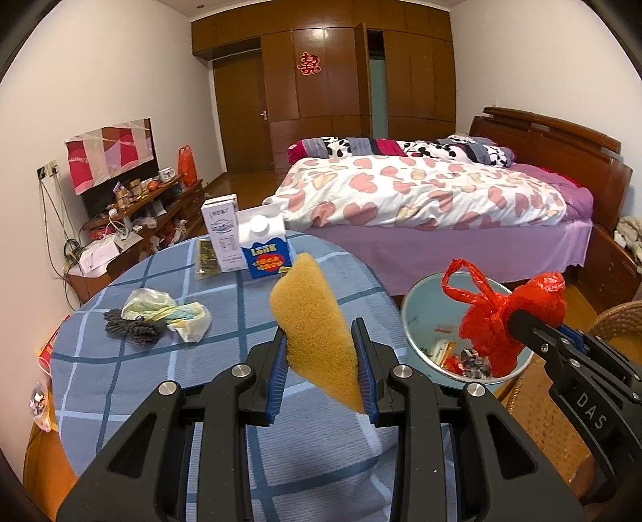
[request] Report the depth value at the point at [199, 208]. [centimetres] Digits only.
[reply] 205.3
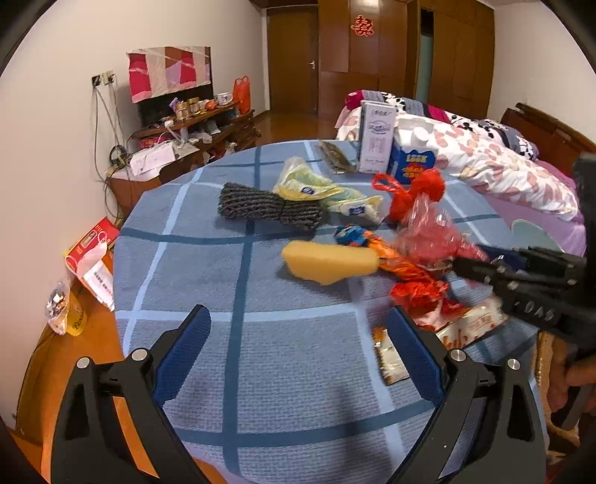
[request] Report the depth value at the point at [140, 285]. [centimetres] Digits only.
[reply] 19.5
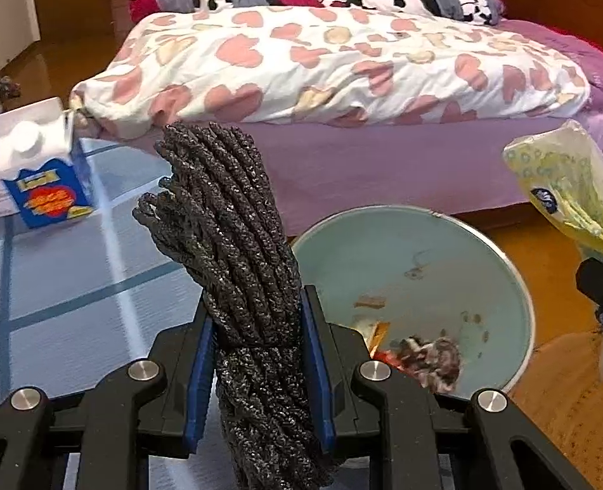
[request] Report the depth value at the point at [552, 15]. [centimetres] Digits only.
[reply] 146.8
